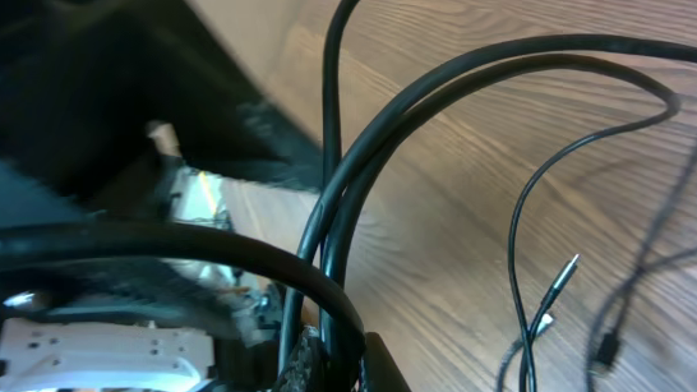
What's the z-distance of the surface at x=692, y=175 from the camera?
293 millimetres.

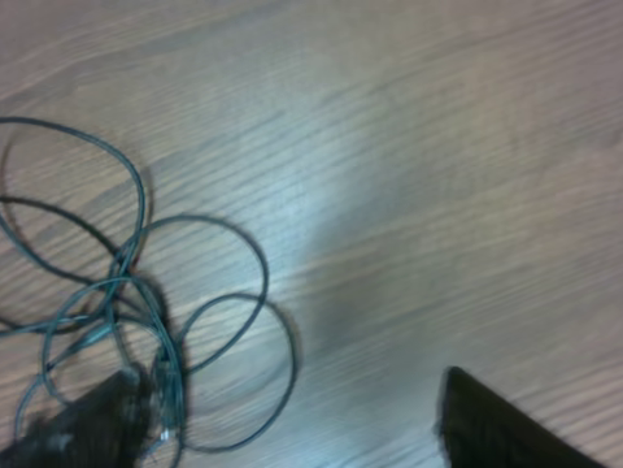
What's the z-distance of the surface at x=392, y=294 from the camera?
346 millimetres.

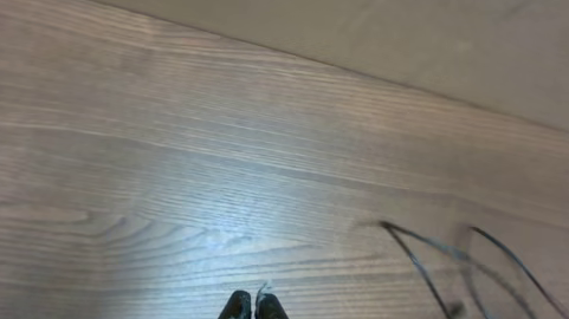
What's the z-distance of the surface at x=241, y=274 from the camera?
448 millimetres.

